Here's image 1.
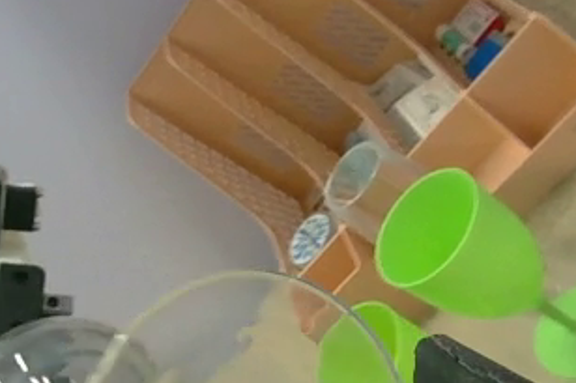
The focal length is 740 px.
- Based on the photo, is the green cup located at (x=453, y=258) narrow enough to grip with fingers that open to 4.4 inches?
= Yes
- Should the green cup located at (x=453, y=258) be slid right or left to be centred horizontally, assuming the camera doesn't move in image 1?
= left
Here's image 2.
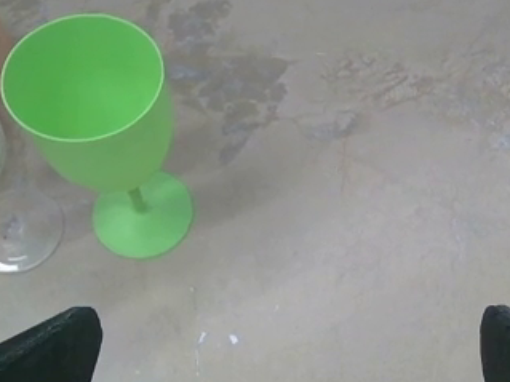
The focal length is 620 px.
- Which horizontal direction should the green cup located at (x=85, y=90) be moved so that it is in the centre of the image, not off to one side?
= right
